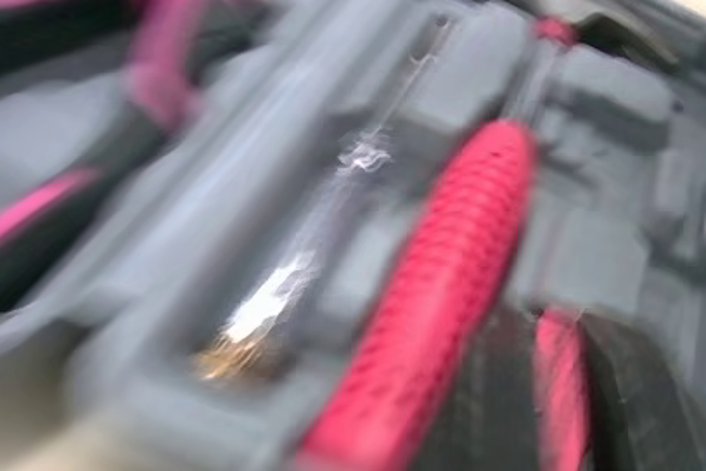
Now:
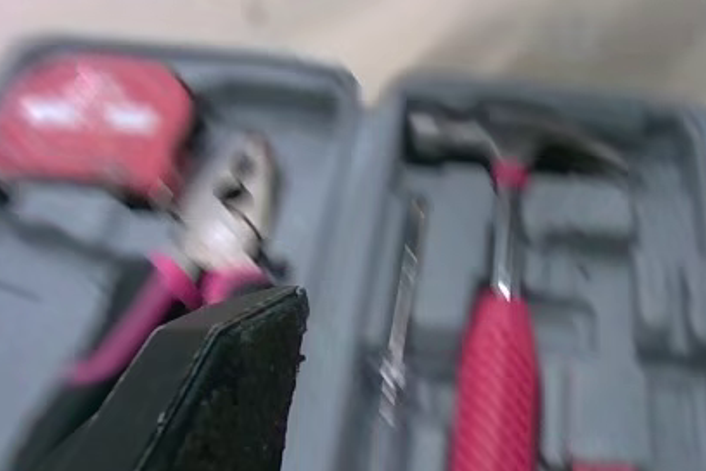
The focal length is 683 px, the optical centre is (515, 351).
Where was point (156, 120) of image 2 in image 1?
out of view
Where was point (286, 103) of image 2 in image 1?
out of view
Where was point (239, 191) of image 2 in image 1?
out of view
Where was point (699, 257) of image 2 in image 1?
out of view
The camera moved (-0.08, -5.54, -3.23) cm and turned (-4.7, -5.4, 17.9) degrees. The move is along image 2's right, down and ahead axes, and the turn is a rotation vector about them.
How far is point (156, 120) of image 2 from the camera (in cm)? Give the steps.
Same point in image 1: out of view, so can't triangulate
Depth by eye ~ 21.5 cm
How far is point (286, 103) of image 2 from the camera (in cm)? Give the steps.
Same point in image 1: out of view, so can't triangulate
Depth by eye ~ 23.4 cm
